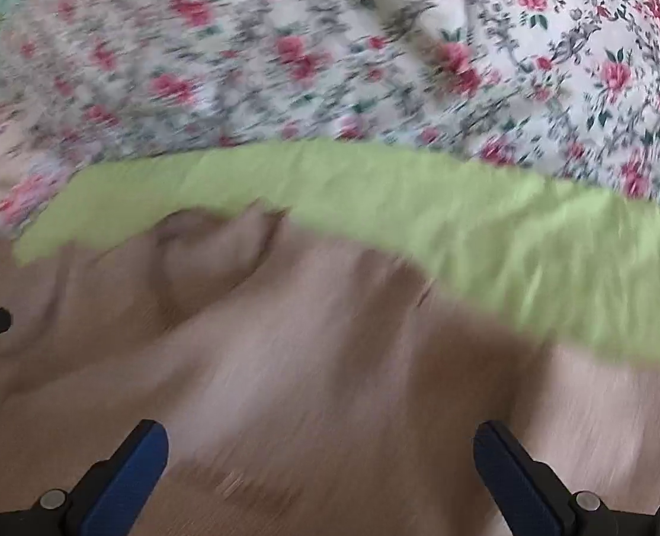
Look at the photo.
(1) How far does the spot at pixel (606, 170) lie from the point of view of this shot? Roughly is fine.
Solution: 25 centimetres.
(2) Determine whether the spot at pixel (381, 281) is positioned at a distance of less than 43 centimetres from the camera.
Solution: Yes.
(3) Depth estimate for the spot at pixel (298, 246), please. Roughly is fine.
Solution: Estimated at 26 centimetres.
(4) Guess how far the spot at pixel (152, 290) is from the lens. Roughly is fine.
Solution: It's roughly 27 centimetres from the lens.
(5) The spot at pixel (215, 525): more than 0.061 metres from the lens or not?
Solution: Yes.
